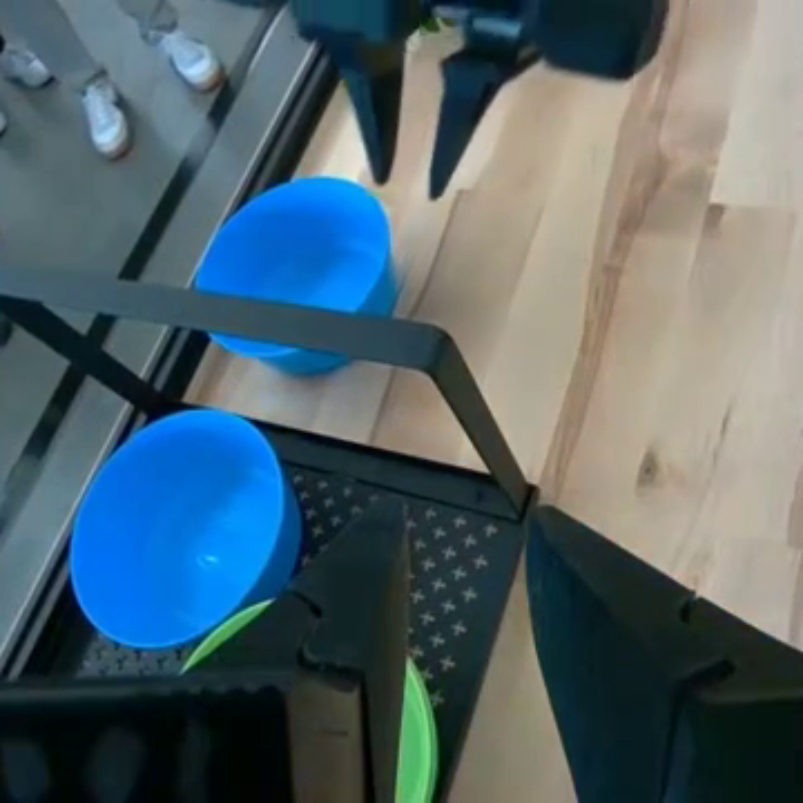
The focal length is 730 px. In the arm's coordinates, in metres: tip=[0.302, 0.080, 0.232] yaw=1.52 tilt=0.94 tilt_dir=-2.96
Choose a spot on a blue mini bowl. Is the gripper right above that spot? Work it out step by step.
Blue mini bowl: at (184, 525)
Going straight down, the gripper lands at: (602, 735)
Error right in the image ≈ -0.208 m
Error up in the image ≈ 0.113 m
Image right, in the arm's axes = (cos(yaw), sin(yaw)) = (cos(1.52), sin(1.52)) = (0.051, 0.999)
Image up, in the arm's axes = (-sin(yaw), cos(yaw)) = (-0.999, 0.051)
Move = error right · image right + error up · image up = -0.208 · (0.051, 0.999) + 0.113 · (-0.999, 0.051) = (-0.123, -0.202) m
New position = tip + move = (0.302, 0.080) + (-0.123, -0.202) = (0.179, -0.122) m
Length of the move = √((-0.123)² + (-0.202)²) = 0.237 m
Lined up (within 0.02 m)? 0.237 ≥ 0.02, so no
